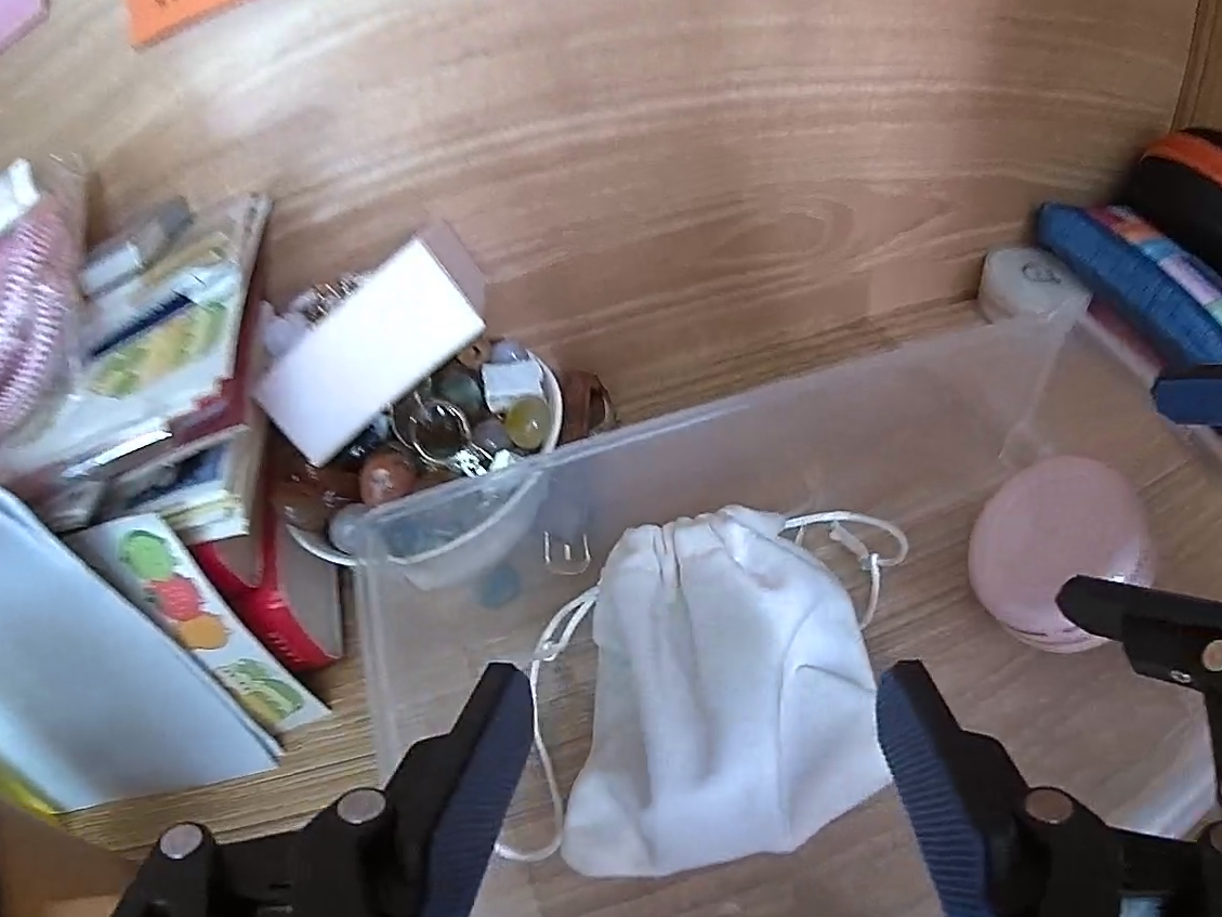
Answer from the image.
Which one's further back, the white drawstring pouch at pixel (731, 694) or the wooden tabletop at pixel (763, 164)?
the wooden tabletop
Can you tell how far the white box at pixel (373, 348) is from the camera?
17.1cm
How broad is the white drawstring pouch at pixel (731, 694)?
7.7cm
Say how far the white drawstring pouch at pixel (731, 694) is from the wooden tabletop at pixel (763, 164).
21.4cm
